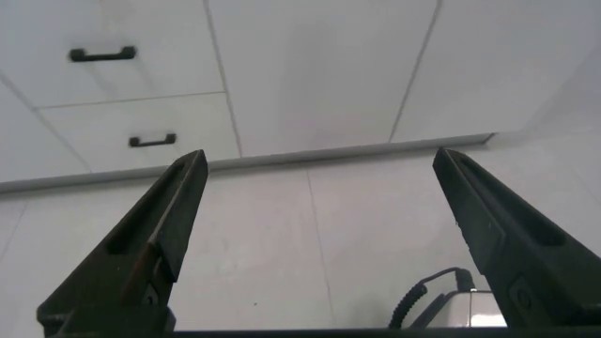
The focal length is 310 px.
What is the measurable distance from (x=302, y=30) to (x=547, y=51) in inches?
22.83

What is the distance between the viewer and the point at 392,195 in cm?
87.7

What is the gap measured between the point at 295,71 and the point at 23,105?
0.527 meters

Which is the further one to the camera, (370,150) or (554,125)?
(554,125)

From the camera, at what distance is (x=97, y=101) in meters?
0.603

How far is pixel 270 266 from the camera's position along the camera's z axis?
74.6cm

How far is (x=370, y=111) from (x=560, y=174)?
714 mm

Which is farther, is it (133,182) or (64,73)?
(133,182)

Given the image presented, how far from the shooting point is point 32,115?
0.608 m

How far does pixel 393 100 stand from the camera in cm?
73.7

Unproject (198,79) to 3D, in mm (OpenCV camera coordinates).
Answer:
(-193, -181, 597)

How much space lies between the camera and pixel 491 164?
97.3cm

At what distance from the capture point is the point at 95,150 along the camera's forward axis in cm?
70.6

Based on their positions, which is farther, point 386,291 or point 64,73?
point 386,291

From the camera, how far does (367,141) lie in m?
0.843

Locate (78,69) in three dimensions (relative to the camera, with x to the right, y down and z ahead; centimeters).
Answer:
(-39.1, -18.3, 54.6)

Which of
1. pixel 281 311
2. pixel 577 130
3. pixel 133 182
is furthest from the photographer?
pixel 577 130

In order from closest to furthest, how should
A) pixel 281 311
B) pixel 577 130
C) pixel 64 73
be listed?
pixel 64 73 < pixel 281 311 < pixel 577 130

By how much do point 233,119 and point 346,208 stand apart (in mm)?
385

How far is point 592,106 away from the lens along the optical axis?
118.6 cm

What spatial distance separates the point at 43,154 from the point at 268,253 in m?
0.559

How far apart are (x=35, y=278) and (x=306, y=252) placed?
2.093 ft

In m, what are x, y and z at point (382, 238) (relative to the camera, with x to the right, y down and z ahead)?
(0.218, 0.169, 0.800)
